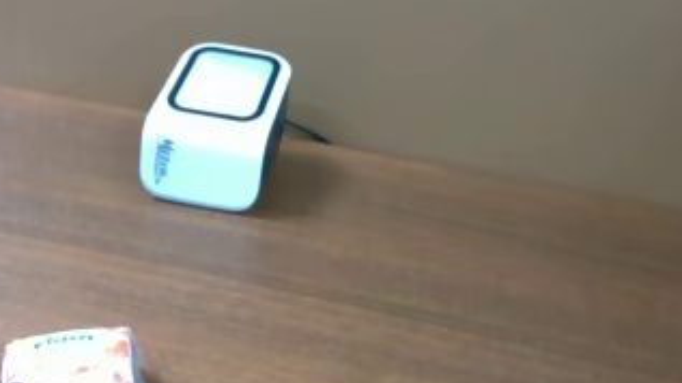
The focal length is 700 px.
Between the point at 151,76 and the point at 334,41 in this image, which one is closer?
the point at 334,41

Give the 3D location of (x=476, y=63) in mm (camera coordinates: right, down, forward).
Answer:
(117, -110, 595)

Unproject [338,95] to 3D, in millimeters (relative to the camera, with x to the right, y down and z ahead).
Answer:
(-1, -87, 631)

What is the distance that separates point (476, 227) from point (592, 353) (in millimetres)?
151

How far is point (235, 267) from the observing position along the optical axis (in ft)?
1.50

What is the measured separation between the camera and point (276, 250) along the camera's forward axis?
0.48 m

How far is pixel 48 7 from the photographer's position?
64.4 cm

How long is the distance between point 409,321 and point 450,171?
0.23 metres

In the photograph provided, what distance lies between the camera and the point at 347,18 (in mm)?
598

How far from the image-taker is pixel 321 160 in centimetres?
61.8

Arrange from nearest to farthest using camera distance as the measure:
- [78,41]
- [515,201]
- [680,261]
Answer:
1. [680,261]
2. [515,201]
3. [78,41]

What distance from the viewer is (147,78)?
2.156 ft

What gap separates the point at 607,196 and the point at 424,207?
18.2cm

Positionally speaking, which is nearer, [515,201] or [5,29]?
[515,201]

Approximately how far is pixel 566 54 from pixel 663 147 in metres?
0.12

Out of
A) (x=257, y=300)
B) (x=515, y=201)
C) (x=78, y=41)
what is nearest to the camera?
(x=257, y=300)

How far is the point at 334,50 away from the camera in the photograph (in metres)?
0.61

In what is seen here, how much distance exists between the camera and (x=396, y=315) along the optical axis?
43.1 cm

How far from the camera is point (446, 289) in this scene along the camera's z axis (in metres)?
0.46

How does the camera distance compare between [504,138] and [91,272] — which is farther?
[504,138]

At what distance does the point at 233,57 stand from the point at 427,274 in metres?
0.23

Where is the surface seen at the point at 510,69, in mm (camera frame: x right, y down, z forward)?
(147, -105, 592)

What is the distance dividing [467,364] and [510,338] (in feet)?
0.14
